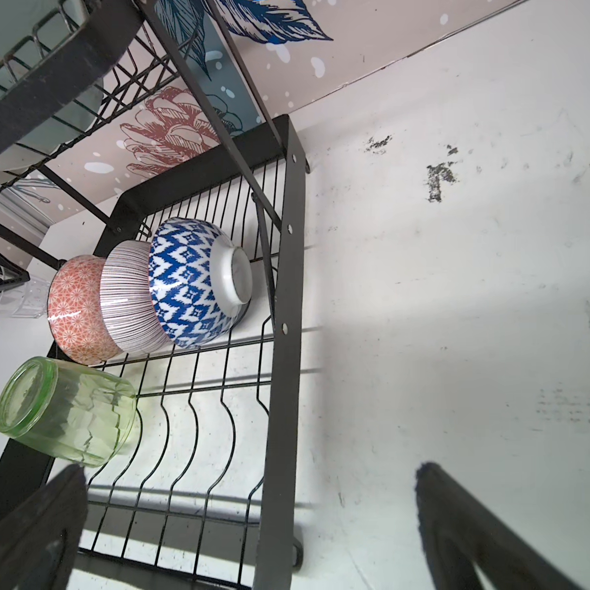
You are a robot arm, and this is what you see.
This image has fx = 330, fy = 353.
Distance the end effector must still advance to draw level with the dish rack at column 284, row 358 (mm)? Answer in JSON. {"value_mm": 132}
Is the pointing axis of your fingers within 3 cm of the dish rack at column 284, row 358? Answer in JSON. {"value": false}
